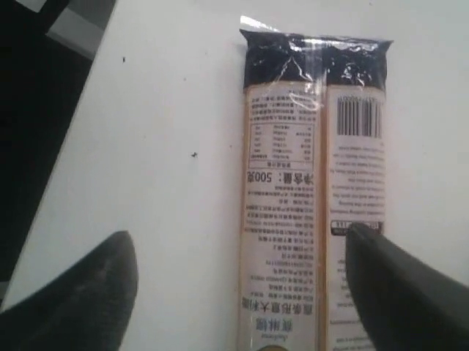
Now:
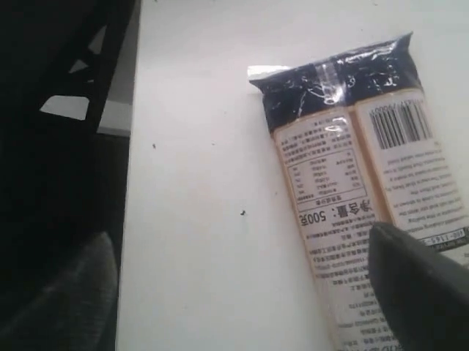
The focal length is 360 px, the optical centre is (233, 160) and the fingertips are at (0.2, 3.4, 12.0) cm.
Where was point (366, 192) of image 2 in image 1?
[313, 167]
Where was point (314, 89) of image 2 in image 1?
[298, 59]
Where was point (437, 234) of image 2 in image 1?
[357, 221]
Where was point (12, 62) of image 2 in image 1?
out of view
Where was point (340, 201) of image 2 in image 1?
[288, 168]
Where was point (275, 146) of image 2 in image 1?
[245, 101]
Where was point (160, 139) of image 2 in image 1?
[131, 55]
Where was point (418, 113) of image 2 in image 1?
[377, 113]
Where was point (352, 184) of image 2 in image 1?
[304, 157]
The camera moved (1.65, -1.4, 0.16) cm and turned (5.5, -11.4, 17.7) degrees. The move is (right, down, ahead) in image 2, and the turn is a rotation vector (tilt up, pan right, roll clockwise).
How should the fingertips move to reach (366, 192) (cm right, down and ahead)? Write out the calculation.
Match in image 1: (313, 167)
Lens distortion: small
Corrected for the turn = (313, 167) rotated by (-5.5, 11.4, -17.7) degrees = (396, 165)
Parallax in x = 396 − 366 = 30 px
Pixels from centre = 396 − 233 = 163 px
Depth = (focal length × move right − pixels from centre × move ahead) ÷ parallax = (360 × 1.65 − 163 × 0.16) ÷ 30 = (594 − 26.08) ÷ 30 = 567.92 ÷ 30 = 18.9 cm
Right of the camera = (x − centre x) × depth ÷ focal length = (366 − 233) × 18.9 ÷ 360 = 7.0 cm
Down from the camera = (y − centre y) × depth ÷ focal length = (192 − 160) × 18.9 ÷ 360 = 1.7 cm
From the fingertips = (right, down, depth) − fingertips = (7.0, 1.7, 18.9) − (0.2, 3.4, 12.0) = (6.8, -1.7, 6.9) cm
Would closing now pinch that exact spot? no
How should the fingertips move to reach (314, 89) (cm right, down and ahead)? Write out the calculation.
Match in image 1: (298, 59)
Lens distortion: small
Corrected for the turn = (298, 59) rotated by (-5.5, 11.4, -17.7) degrees = (342, 65)
Parallax in x = 342 − 314 = 28 px
Pixels from centre = 342 − 233 = 109 px
Depth = (focal length × move right − pixels from centre × move ahead) ÷ parallax = (360 × 1.65 − 109 × 0.16) ÷ 28 = (594 − 17.44) ÷ 28 = 576.56 ÷ 28 = 20.6 cm
Right of the camera = (x − centre x) × depth ÷ focal length = (314 − 233) × 20.6 ÷ 360 = 4.6 cm
Down from the camera = (y − centre y) × depth ÷ focal length = (89 − 160) × 20.6 ÷ 360 = -4.1 cm
From the fingertips = (right, down, depth) − fingertips = (4.6, -4.1, 20.6) − (0.2, 3.4, 12.0) = (4.4, -7.5, 8.6) cm
Would closing now pinch that exact spot? no
